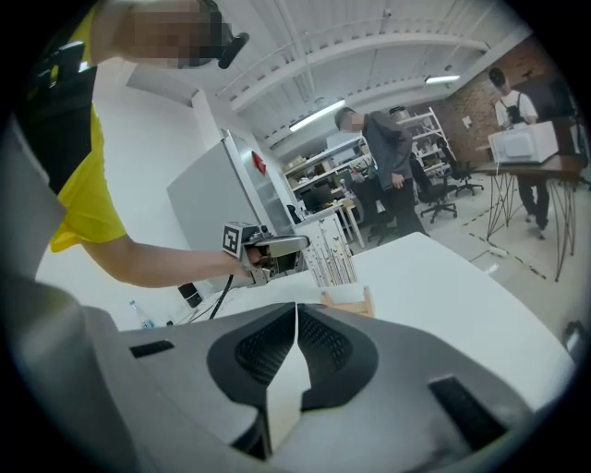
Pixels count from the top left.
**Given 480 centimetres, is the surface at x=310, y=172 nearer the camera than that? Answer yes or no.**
yes

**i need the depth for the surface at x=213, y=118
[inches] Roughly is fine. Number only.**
44

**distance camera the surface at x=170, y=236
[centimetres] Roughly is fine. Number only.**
71

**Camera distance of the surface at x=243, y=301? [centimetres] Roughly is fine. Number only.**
54

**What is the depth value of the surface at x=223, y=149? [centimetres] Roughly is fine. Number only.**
58

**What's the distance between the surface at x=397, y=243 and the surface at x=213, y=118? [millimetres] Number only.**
1902

